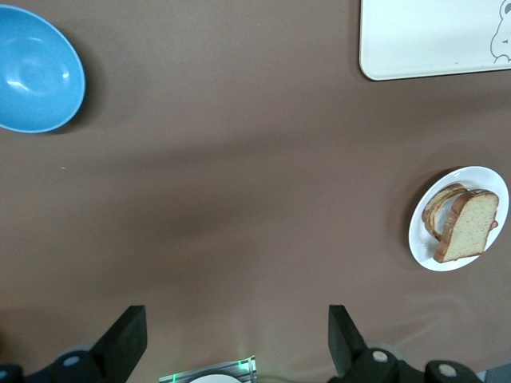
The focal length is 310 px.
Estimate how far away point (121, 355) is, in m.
0.123
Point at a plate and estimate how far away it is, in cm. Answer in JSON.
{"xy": [476, 177], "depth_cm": 57.9}
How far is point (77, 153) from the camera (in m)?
0.437
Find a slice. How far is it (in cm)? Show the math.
Position in the image: (469, 223)
Endpoints: (457, 258), (480, 189)
Apparent span = sqrt((480 - 457)^2 + (258 - 189)^2) = 73 px
Actual span ≈ 14.0 cm
Depth = focal length * actual span / apparent span = 310 * 14.0 / 73 = 59.5 cm
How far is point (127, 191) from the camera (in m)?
0.470
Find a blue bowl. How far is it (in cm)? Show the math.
Position in the image: (41, 69)
Endpoints: (42, 18), (42, 131)
Apparent span = 131 - 18 = 113 px
Actual span ≈ 12.7 cm
Depth = focal length * actual span / apparent span = 310 * 12.7 / 113 = 34.8 cm
